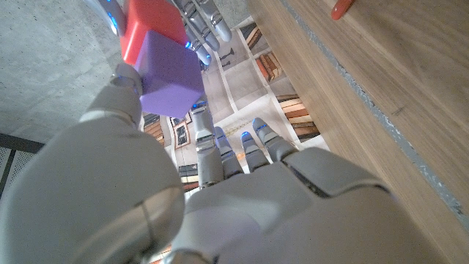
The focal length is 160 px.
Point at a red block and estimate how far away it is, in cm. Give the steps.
Location: (154, 15)
Edge pixels: (124, 34), (180, 16)
Apparent size = sqrt((180 - 124)**2 + (34 - 16)**2) = 59 px
True size ~ 4.9 cm
Depth = focal length * true size / apparent size = 160 * 4.9 / 59 = 13.3 cm
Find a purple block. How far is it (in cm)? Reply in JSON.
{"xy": [166, 65], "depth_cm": 12.0}
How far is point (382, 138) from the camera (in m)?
0.253
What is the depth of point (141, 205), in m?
0.040
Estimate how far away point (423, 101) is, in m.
0.172
